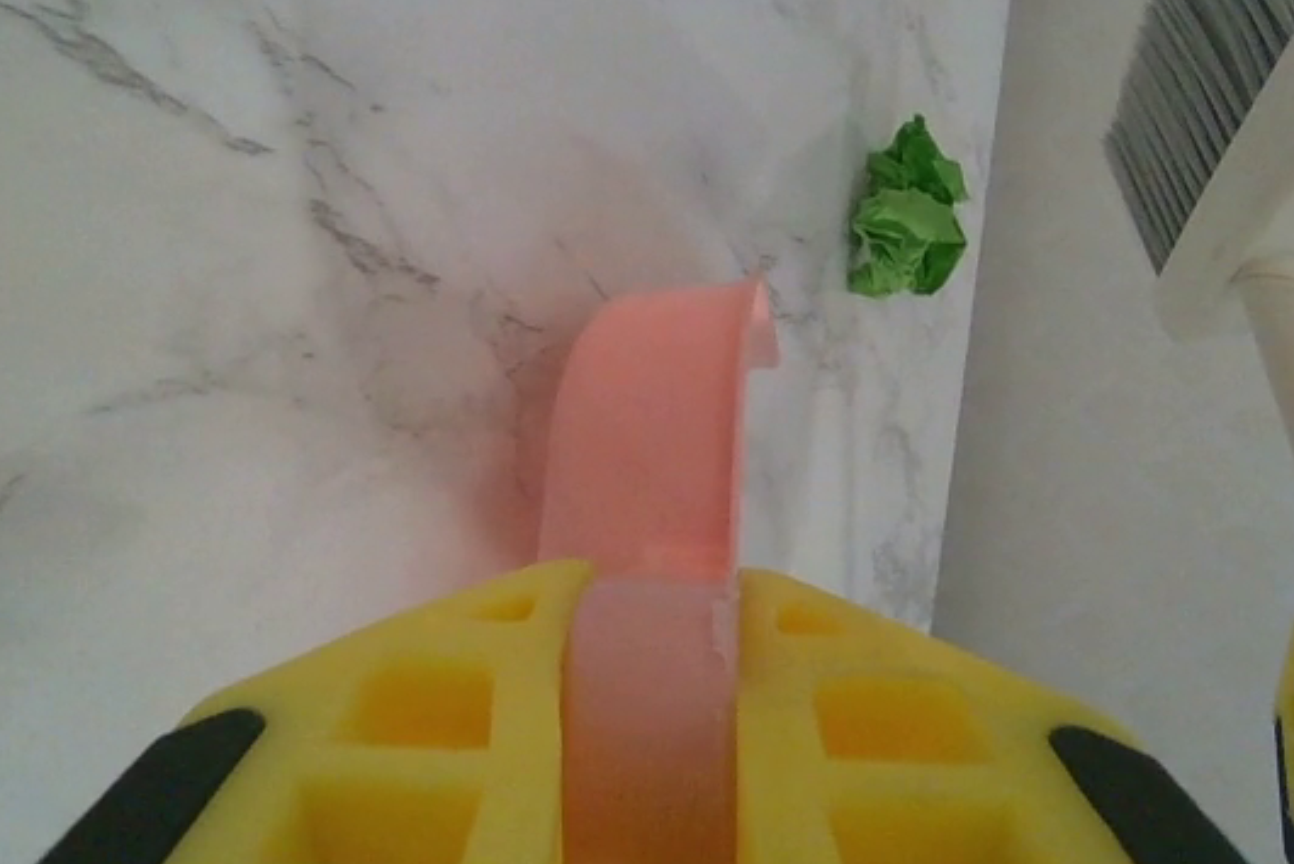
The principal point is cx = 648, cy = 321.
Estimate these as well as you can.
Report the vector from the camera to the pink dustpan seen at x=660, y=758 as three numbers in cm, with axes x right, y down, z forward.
(0.1, 3.2, 7.1)
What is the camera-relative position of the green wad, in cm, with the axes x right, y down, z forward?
(9.2, -2.8, 33.9)
